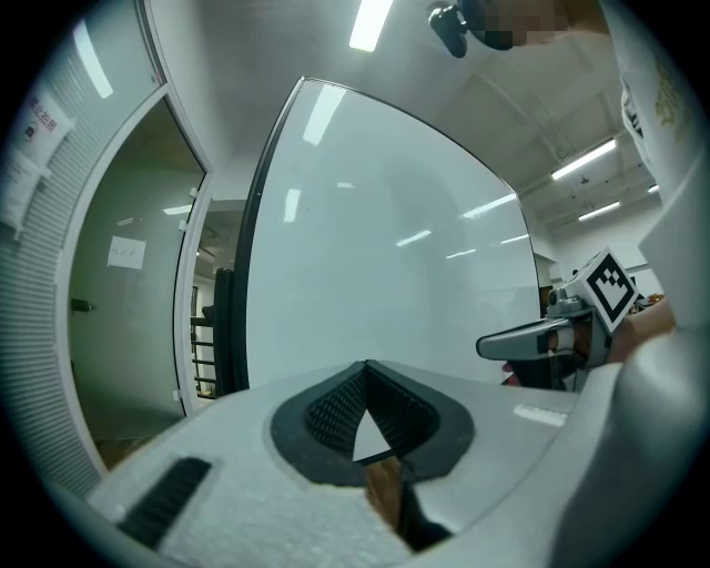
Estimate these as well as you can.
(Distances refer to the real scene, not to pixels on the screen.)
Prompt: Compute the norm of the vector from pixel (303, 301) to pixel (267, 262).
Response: 70 millimeters

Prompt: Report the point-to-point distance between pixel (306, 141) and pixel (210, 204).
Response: 1814 millimeters

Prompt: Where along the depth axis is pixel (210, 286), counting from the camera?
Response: 3108 millimeters

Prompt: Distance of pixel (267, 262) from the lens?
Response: 205 millimeters

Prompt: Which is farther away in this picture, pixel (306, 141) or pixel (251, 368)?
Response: Pixel (306, 141)

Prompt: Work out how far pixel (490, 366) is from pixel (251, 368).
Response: 544 millimeters

